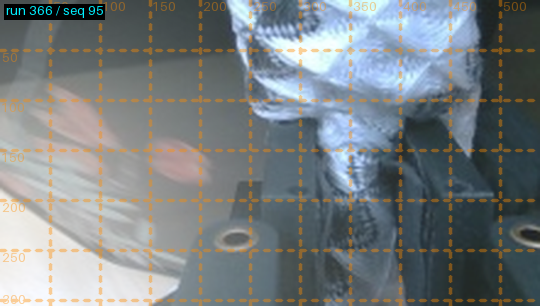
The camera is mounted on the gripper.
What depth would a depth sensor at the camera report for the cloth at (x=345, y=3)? 7.5 cm.
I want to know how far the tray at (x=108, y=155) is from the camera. 16.4 cm.
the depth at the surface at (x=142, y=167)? 16.4 cm.
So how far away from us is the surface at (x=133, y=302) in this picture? 20.9 cm.
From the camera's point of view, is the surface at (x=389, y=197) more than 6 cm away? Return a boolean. True
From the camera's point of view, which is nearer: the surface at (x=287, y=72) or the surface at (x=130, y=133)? The surface at (x=287, y=72).
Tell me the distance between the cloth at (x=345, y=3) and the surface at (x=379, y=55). 0.9 cm.
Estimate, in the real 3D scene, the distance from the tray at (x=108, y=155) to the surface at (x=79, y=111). 1.8 cm.
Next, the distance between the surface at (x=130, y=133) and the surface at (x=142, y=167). 1.5 cm.
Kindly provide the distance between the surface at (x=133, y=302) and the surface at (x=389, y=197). 14.8 cm.
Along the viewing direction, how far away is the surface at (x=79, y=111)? 15.2 cm.
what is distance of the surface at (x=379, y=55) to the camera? 7.8 cm.
